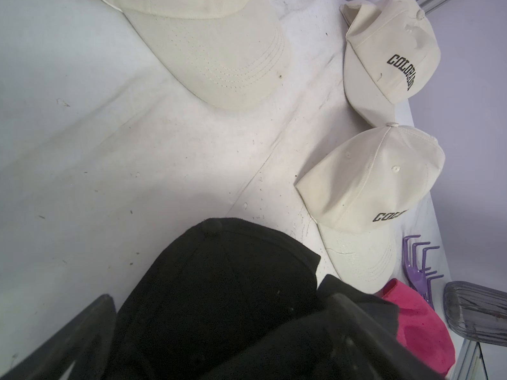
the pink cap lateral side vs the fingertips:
right
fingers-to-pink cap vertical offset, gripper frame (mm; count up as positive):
-206
